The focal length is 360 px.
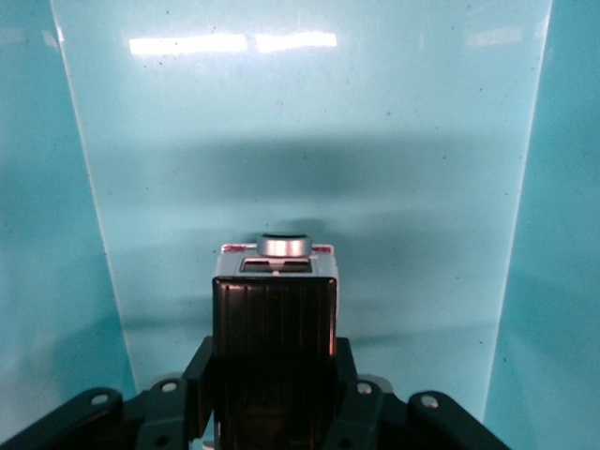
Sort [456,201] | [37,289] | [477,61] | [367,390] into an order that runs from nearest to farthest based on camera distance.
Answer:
1. [367,390]
2. [37,289]
3. [477,61]
4. [456,201]

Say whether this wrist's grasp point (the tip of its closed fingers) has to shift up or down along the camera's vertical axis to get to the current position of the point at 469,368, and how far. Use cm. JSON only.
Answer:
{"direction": "down", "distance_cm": 2.8}

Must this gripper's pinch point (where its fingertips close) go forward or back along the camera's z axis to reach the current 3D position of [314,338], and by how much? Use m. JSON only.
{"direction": "back", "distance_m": 0.032}

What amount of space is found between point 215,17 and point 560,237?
7.20 inches

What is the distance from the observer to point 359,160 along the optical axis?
0.18 m

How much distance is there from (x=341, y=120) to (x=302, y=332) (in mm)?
99

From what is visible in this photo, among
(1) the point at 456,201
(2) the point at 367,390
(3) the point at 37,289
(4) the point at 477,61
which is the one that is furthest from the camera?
(1) the point at 456,201

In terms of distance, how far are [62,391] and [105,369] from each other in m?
0.03

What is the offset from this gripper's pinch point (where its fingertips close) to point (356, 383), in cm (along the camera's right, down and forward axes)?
(2.8, -0.9, -4.7)

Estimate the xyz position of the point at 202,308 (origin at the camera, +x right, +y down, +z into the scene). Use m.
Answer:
(-0.055, 0.045, 0.199)

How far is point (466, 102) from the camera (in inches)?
6.75

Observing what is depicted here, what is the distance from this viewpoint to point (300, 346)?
133 mm

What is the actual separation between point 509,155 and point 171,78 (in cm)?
16.7

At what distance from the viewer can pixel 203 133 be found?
0.558ft

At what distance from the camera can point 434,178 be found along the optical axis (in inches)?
7.19

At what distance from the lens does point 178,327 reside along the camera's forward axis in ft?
0.66

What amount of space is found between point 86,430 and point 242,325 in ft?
0.17

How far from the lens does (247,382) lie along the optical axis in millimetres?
134

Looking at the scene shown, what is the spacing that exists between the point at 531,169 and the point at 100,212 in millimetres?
216

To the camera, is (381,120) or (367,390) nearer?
(367,390)

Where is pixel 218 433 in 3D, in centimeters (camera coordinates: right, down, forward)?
(-3.2, 7.8, 13.6)

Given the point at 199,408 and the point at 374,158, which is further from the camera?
the point at 374,158

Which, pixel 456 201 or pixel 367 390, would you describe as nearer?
pixel 367 390

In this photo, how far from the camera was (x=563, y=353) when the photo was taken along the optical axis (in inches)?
6.59

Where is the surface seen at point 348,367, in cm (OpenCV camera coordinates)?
(1.7, 5.1, 13.1)

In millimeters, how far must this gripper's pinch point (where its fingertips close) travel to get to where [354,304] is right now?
59

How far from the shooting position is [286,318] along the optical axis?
0.13m
